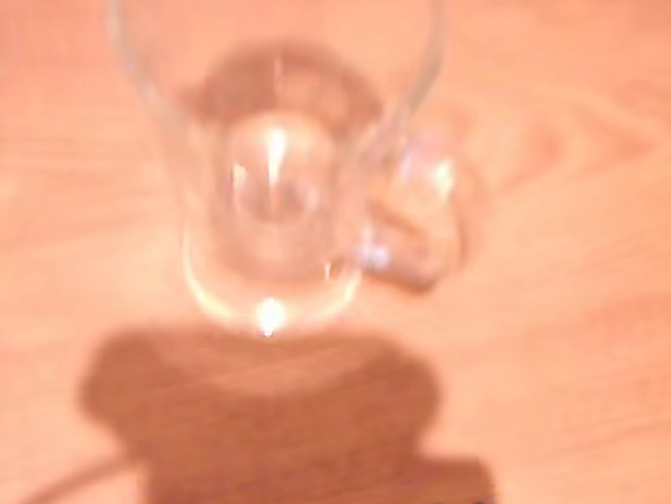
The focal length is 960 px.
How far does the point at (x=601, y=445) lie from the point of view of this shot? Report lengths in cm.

27.5

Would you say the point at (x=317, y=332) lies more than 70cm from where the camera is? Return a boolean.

False

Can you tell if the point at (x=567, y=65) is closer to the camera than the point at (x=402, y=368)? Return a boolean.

False

